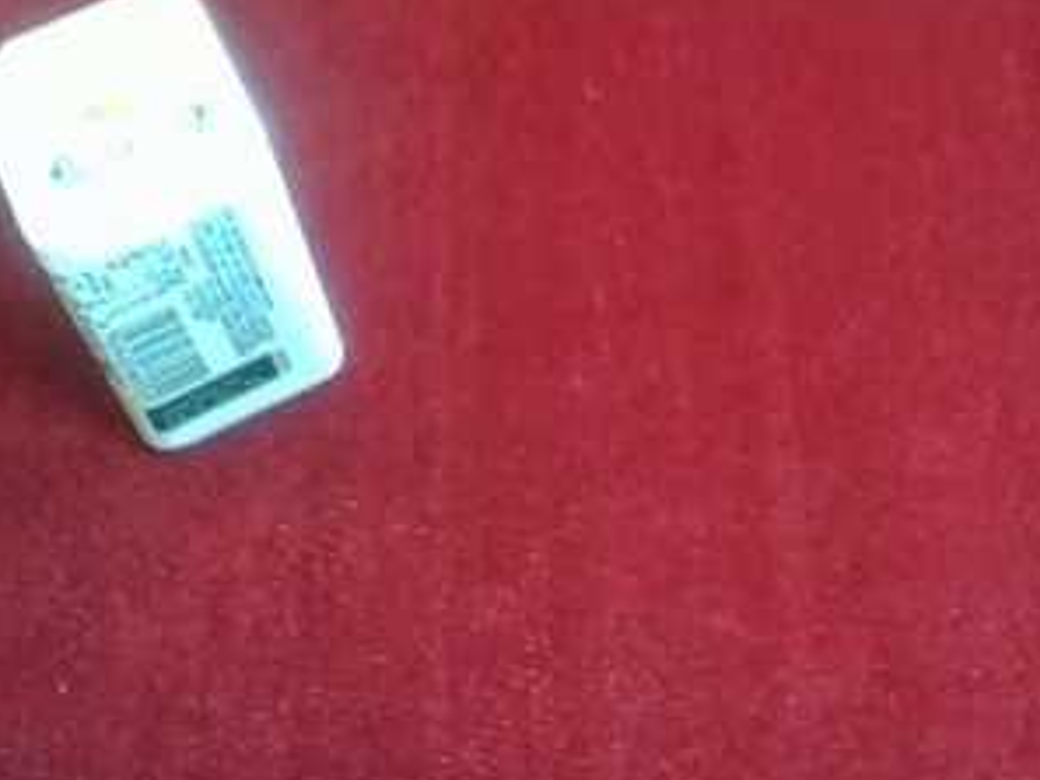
grip width for the carton at pixel <159, 215>:
4.1 cm
